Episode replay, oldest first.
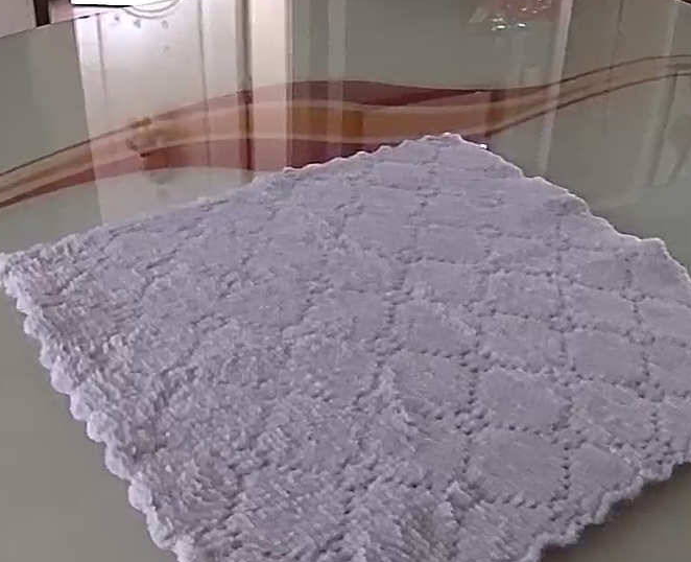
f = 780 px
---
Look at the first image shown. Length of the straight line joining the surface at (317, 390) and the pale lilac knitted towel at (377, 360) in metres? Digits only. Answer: 0.024
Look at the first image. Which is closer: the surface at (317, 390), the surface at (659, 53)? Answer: surface at (317, 390)
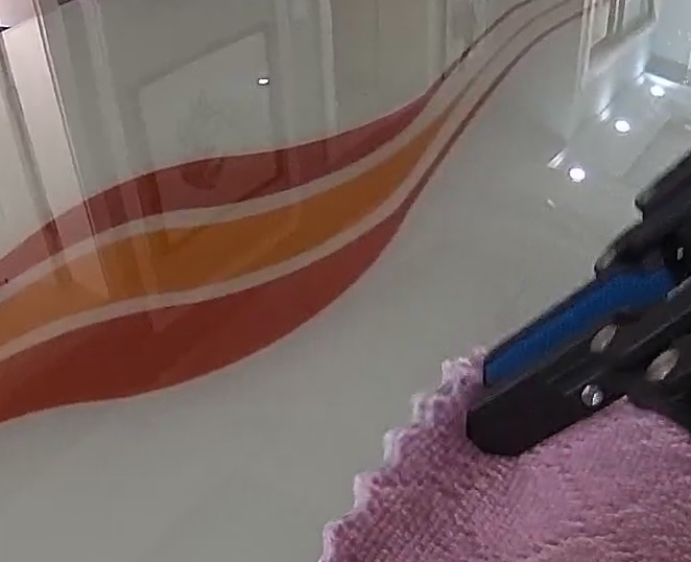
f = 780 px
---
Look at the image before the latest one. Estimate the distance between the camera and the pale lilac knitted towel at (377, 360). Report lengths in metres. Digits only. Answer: 0.246
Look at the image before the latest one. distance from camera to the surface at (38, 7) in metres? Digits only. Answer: 1.530
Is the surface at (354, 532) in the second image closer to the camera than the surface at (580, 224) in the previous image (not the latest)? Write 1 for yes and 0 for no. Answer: 1
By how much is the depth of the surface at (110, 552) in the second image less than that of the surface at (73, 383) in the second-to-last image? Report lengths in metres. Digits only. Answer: 0.050
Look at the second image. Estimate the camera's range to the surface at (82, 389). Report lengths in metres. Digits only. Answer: 0.226
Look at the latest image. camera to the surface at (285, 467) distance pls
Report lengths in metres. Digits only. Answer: 0.198
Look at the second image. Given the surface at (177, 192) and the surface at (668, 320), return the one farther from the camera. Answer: surface at (177, 192)
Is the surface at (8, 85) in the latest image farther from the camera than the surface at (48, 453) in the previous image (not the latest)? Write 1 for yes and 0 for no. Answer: 1
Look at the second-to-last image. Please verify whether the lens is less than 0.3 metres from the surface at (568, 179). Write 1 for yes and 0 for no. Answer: 0
